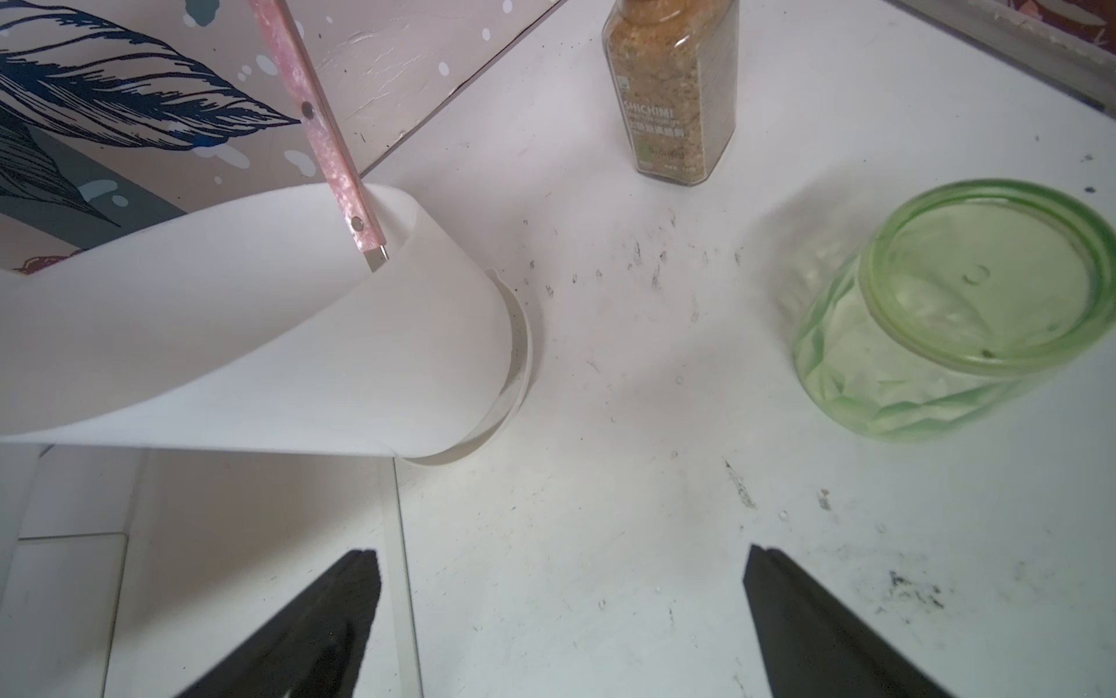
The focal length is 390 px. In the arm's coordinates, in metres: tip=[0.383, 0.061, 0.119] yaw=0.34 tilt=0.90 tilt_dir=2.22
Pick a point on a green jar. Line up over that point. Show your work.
Green jar: at (974, 296)
Where the gripper would land: (644, 541)
Gap right in the picture ~ 0.114 m
Gap up in the picture ~ 0.067 m
Picture right, in the arm's axes = (cos(yaw), sin(yaw)) = (cos(0.34), sin(0.34)) = (0.943, 0.333)
Picture up, in the arm's axes = (-sin(yaw), cos(yaw)) = (-0.333, 0.943)
Move = gap right * picture right + gap up * picture up = 0.114 * (0.943, 0.333) + 0.067 * (-0.333, 0.943) = (0.085, 0.101) m
New position = tip + move = (0.383, 0.061) + (0.085, 0.101) = (0.468, 0.162) m
Length of the move = sqrt(0.085**2 + 0.101**2) = 0.132 m
Lined up before the move (within 0.02 m)? 0.132 >= 0.02, so no
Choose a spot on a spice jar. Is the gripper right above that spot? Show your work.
Spice jar: at (668, 39)
Where the gripper would land: (644, 541)
Gap right in the picture ~ 0.040 m
Gap up in the picture ~ 0.186 m
Picture right, in the arm's axes = (cos(yaw), sin(yaw)) = (cos(0.34), sin(0.34)) = (0.943, 0.333)
Picture up, in the arm's axes = (-sin(yaw), cos(yaw)) = (-0.333, 0.943)
Move = gap right * picture right + gap up * picture up = 0.040 * (0.943, 0.333) + 0.186 * (-0.333, 0.943) = (-0.024, 0.189) m
New position = tip + move = (0.383, 0.061) + (-0.024, 0.189) = (0.359, 0.250) m
Length of the move = sqrt((-0.024)**2 + 0.189**2) = 0.191 m
Lined up (within 0.02 m)? 0.191 >= 0.02, so no
